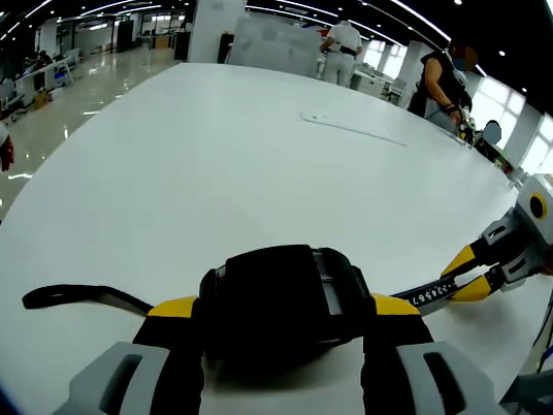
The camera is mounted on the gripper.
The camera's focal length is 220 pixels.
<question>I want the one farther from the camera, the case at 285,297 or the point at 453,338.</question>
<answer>The point at 453,338.</answer>
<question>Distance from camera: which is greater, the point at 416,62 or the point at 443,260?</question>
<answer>The point at 416,62.</answer>
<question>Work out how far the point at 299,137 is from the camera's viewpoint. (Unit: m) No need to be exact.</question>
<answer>Approx. 0.37 metres.</answer>
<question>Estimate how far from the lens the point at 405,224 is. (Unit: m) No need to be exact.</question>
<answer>Approx. 0.25 metres.</answer>
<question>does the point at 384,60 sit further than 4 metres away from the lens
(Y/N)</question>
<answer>Y.</answer>
